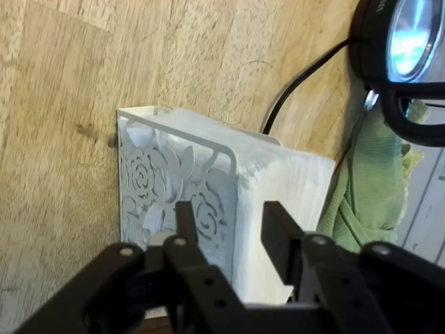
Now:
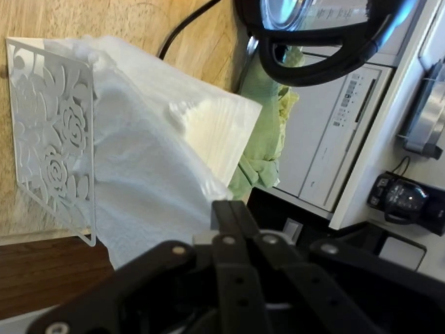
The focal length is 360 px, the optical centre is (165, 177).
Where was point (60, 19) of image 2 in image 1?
[172, 83]
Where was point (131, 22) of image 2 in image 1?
[241, 81]
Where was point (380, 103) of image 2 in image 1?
out of view
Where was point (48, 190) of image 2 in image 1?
hidden
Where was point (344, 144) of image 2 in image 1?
out of view
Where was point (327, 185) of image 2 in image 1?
[435, 249]
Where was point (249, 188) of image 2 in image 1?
hidden
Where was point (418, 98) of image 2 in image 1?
out of view
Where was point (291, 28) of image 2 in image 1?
[415, 79]
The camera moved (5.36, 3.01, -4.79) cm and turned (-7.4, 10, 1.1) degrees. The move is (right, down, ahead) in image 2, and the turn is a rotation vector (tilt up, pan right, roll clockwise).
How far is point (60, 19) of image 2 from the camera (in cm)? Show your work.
In image 1: (172, 83)
Lens distortion: small
With the camera's turn undone = (172, 83) rotated by (7.4, -10, -1.1) degrees = (105, 30)
Shift in x = 105 − 60 = 45 px
Pixels from centre = 105 − 165 = -60 px
Depth = (focal length × move right − pixels from centre × move ahead) ÷ shift = (360 × 5.36 − (-60) × (-4.79)) ÷ 45 = (1929.6 − 287.4) ÷ 45 = 1642.2 ÷ 45 = 36.5 cm
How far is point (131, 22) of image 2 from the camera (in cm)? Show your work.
In image 1: (241, 81)
Lens distortion: small
With the camera's turn undone = (241, 81) rotated by (7.4, -10, -1.1) degrees = (177, 31)
Shift in x = 177 − 131 = 46 px
Pixels from centre = 177 − 165 = 12 px
Depth = (focal length × move right − pixels from centre × move ahead) ÷ shift = (360 × 5.36 − 12 × (-4.79)) ÷ 46 = (1929.6 − (-57.48)) ÷ 46 = 1987.08 ÷ 46 = 43.2 cm
